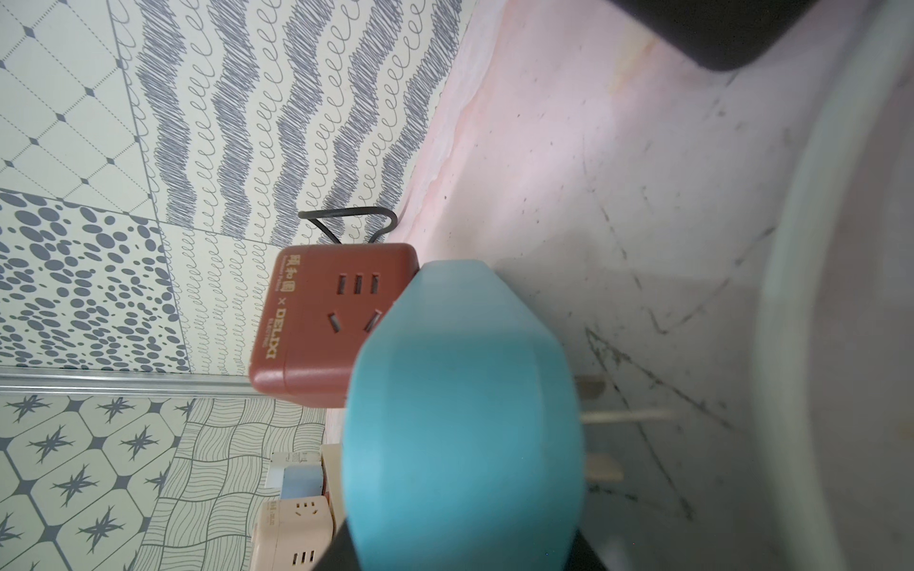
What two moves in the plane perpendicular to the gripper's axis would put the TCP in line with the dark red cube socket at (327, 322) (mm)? Left 45 millimetres, up 25 millimetres.
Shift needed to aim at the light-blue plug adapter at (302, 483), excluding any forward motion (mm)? Left 172 millimetres, down 268 millimetres.
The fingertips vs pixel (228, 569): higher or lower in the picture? Higher.
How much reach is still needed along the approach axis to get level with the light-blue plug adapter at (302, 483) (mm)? 165 millimetres.
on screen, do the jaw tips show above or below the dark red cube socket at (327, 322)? Below.
